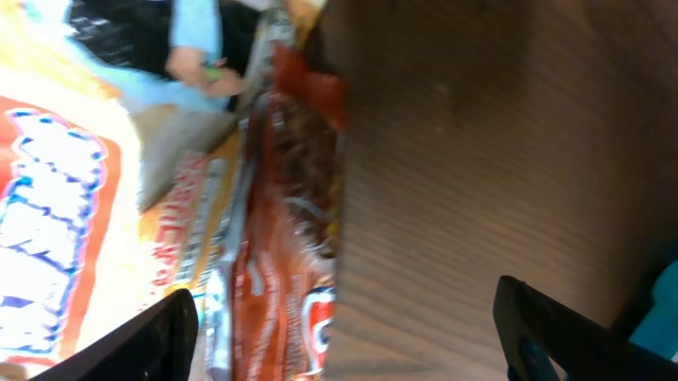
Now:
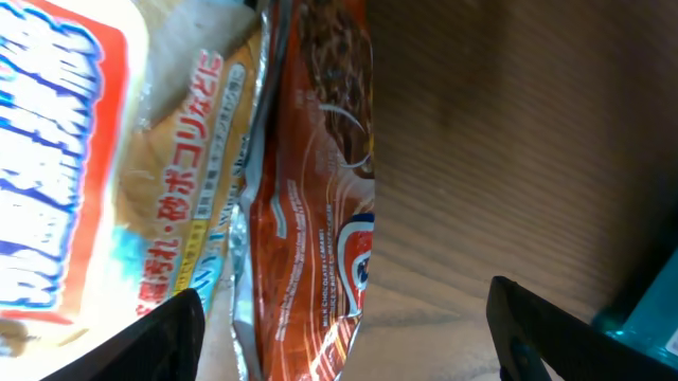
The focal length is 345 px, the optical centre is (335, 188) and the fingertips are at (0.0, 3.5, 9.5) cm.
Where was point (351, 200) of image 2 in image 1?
[312, 275]
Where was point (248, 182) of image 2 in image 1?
[227, 249]
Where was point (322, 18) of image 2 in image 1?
[287, 131]
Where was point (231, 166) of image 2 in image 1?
[210, 239]
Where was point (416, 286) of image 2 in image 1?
[389, 337]
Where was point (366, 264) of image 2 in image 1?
[327, 328]
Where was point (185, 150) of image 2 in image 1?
[169, 230]
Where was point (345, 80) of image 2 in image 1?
[308, 178]
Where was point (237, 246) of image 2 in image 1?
[216, 302]
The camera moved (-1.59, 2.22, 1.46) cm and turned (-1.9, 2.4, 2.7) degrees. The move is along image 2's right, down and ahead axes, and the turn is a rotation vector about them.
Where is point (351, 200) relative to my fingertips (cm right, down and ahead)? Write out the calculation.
Match in image 1: (312, 275)
Lens distortion: small
Without the rotation = (312, 275) rotated by (1.9, -2.4, -2.7) degrees = (302, 265)
Shift in y = 265 - 200 = 65 px
Pixels from centre = 265 - 188 = 77 px
Depth = (focal length * move down - pixels from centre * move ahead) / shift = (345 * 2.22 - 77 * 1.46) / 65 = (765.9 - 112.42) / 65 = 653.48 / 65 = 10.1 cm
Right of the camera = (x - centre x) * depth / focal length = (351 - 335) * 10.1 / 345 = 0.5 cm
Down from the camera = (y - centre y) * depth / focal length = (200 - 188) * 10.1 / 345 = 0.4 cm
From the fingertips = (right, down, depth) - fingertips = (0.5, 0.4, 10.1) - (0.0, 3.5, 9.5) = (0.5, -3.1, 0.6) cm
Between the fingers? no
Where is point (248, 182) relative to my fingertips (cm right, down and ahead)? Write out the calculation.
Match in image 1: (227, 249)
Lens distortion: small
Without the rotation = (227, 249) rotated by (1.9, -2.4, -2.7) degrees = (214, 243)
Shift in y = 243 - 182 = 61 px
Pixels from centre = 243 - 188 = 55 px
Depth = (focal length * move down - pixels from centre * move ahead) / shift = (345 * 2.22 - 55 * 1.46) / 61 = (765.9 - 80.3) / 61 = 685.6 / 61 = 11.2 cm
Right of the camera = (x - centre x) * depth / focal length = (248 - 335) * 11.2 / 345 = -2.8 cm
Down from the camera = (y - centre y) * depth / focal length = (182 - 188) * 11.2 / 345 = -0.2 cm
From the fingertips = (right, down, depth) - fingertips = (-2.8, -0.2, 11.2) - (0.0, 3.5, 9.5) = (-2.8, -3.7, 1.7) cm
Between the fingers? no
